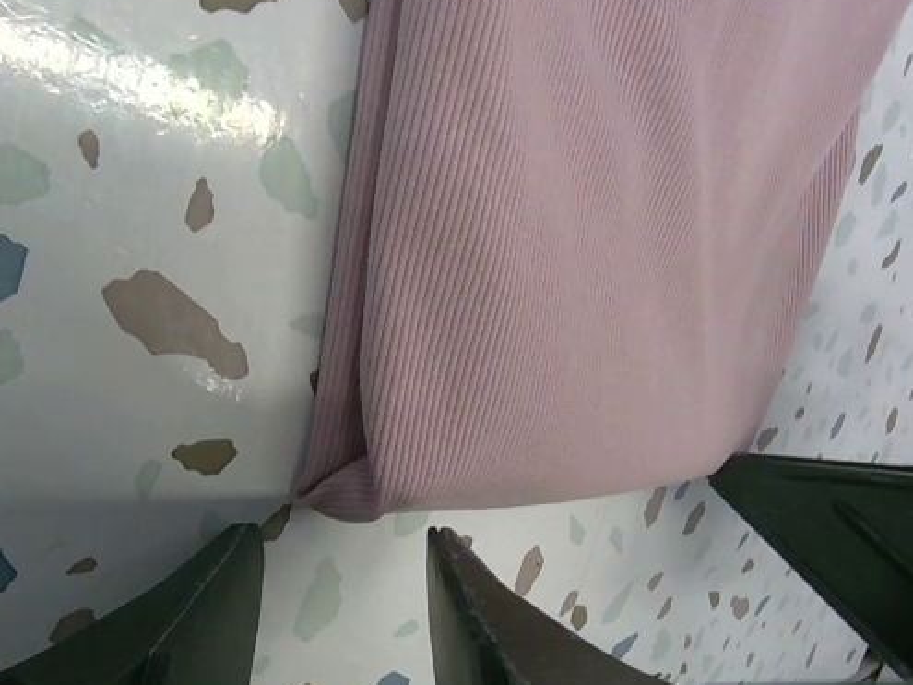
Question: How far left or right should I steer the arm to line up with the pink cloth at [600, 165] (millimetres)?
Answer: It comes to 58 mm right.

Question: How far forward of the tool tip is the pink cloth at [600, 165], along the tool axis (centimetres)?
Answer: Close to 7 cm.

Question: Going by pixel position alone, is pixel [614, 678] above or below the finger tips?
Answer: In the picture, pixel [614, 678] is below the finger tips.

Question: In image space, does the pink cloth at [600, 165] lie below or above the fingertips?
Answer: The pink cloth at [600, 165] appears above the fingertips in the photo.

